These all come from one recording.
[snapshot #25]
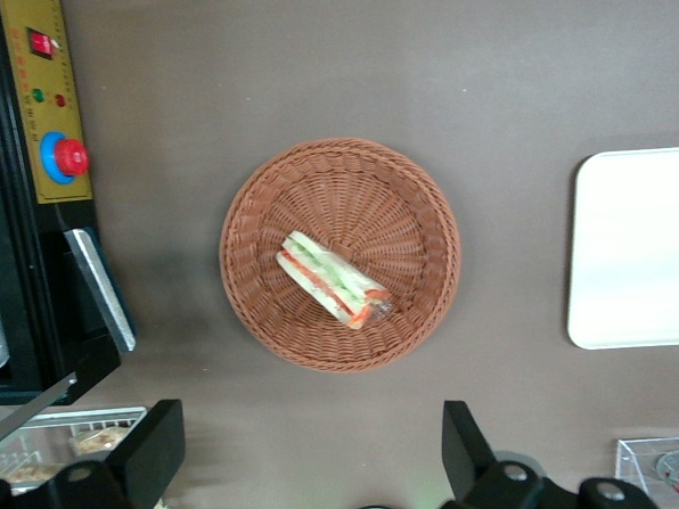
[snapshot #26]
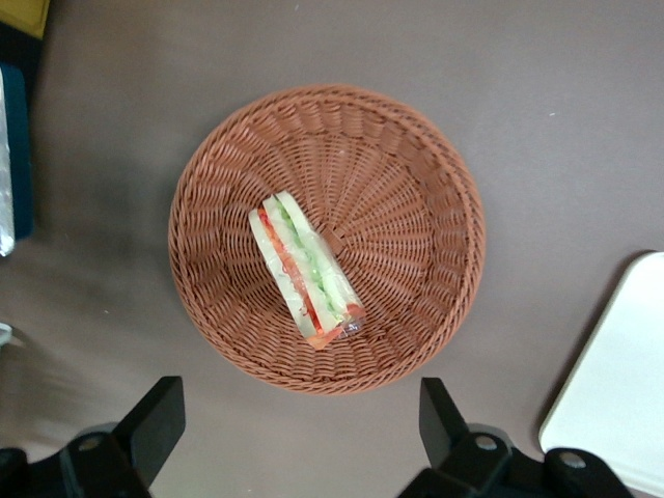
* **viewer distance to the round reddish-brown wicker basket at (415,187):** 0.399m
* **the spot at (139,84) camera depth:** 0.395m
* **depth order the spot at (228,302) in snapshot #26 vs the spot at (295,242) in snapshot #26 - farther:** the spot at (228,302) in snapshot #26
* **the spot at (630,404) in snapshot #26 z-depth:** 0.453m
